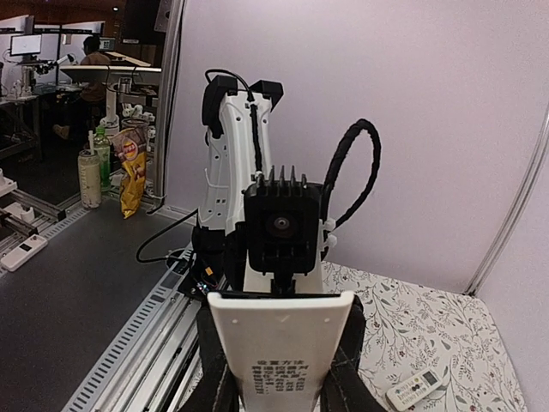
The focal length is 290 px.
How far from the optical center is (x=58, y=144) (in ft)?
10.25

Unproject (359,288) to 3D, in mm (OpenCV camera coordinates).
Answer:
(209, 211, 689)

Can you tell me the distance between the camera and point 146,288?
547 mm

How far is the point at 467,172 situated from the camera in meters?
0.65

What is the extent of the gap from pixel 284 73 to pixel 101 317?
2.148 ft

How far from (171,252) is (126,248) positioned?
0.372ft

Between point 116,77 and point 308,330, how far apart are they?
3.246ft

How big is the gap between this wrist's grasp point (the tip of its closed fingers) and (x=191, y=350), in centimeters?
43.5

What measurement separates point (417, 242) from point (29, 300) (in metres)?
0.96

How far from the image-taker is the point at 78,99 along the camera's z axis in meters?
2.90

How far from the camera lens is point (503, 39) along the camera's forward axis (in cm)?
49.3

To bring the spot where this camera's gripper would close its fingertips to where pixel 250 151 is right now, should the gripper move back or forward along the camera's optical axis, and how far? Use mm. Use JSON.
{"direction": "forward", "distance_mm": 242}

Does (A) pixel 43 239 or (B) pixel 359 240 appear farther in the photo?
(B) pixel 359 240

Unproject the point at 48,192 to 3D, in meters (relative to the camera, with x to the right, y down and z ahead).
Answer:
(-2.072, -0.102, 2.110)

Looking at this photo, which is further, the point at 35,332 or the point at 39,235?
the point at 39,235

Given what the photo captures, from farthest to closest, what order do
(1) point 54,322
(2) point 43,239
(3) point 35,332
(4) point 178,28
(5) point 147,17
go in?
(5) point 147,17
(4) point 178,28
(2) point 43,239
(1) point 54,322
(3) point 35,332

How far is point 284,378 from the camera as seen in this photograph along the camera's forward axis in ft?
0.24

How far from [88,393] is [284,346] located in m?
0.46

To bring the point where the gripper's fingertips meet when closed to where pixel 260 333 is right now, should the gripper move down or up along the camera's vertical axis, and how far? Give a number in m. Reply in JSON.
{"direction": "up", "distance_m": 0.022}

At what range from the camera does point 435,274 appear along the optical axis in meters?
0.79

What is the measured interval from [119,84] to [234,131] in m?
0.72

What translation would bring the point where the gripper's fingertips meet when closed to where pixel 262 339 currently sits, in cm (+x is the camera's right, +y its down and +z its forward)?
(-0.4, -2.0, -2.8)

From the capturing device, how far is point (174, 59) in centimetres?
66.3

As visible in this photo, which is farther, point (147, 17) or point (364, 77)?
point (147, 17)

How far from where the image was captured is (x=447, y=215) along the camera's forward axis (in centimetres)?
71.1

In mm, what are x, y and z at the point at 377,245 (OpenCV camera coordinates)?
(285, 118, 787)

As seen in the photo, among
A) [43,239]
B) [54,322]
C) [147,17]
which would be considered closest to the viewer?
[54,322]
